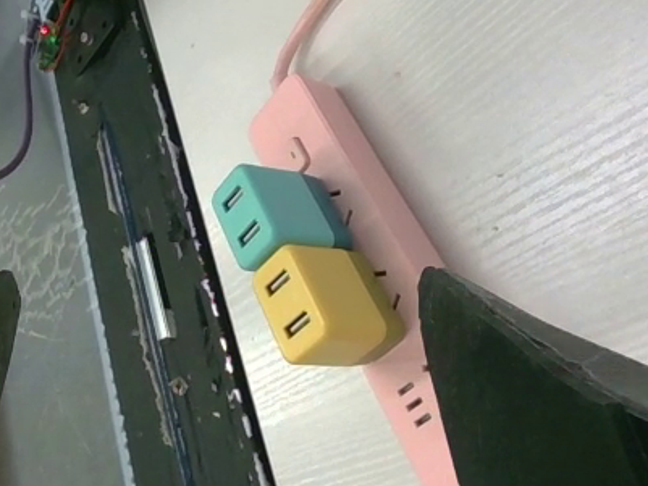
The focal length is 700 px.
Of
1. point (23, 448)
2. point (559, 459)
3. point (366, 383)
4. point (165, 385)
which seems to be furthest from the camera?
point (23, 448)

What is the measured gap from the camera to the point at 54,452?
51.0cm

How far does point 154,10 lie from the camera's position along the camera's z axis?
46.2cm

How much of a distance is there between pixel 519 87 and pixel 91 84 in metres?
0.35

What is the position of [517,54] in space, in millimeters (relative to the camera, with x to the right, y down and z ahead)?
(74, -74, 281)

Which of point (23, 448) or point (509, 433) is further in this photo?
point (23, 448)

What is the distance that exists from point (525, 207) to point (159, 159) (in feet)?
0.82

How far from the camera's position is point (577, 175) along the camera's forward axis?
0.26 meters

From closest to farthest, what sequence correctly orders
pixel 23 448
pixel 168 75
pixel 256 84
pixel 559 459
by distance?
pixel 559 459, pixel 256 84, pixel 168 75, pixel 23 448

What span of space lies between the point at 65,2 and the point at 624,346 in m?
0.47

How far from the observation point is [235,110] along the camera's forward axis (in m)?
0.40

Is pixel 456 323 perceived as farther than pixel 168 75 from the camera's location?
No

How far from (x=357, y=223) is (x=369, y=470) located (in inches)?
4.35

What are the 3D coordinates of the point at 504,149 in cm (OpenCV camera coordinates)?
(6.9, -3.7, 28.2)

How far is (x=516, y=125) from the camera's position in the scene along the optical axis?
0.920 feet

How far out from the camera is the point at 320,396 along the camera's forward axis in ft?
1.11

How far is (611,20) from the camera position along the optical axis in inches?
10.17

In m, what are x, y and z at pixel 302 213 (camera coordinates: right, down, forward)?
(-0.009, -0.012, 0.279)

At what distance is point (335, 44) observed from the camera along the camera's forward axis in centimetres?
34.6

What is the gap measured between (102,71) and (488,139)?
32.4cm

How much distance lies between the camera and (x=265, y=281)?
10.28 inches

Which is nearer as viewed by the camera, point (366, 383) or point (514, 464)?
point (514, 464)

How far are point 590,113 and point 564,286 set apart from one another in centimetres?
6.2
